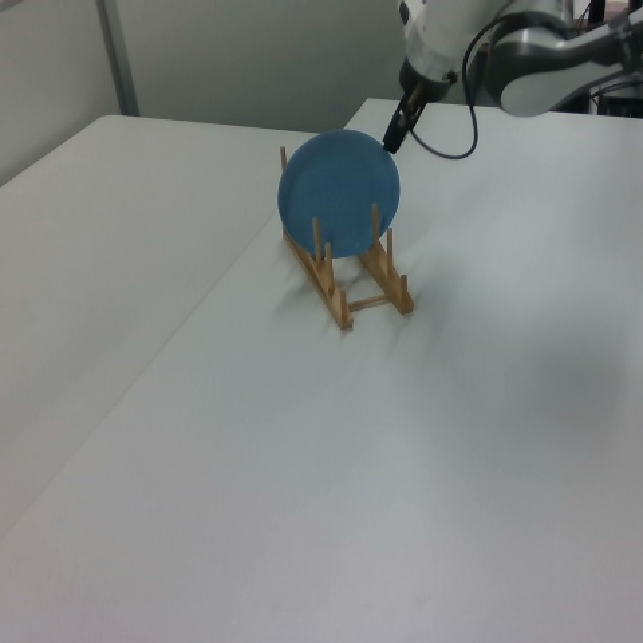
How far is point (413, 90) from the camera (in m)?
1.098
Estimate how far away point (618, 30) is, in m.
0.875
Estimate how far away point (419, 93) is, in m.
1.096
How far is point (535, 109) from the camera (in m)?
0.952
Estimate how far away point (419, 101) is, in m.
1.109
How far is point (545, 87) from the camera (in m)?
0.924
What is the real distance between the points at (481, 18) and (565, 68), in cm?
12.2
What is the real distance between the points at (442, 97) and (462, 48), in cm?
10.8
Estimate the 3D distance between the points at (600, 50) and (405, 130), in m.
0.304
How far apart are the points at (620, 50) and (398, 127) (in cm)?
32.7
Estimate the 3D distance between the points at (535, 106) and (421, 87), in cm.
19.0
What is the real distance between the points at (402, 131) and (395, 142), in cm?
3.8
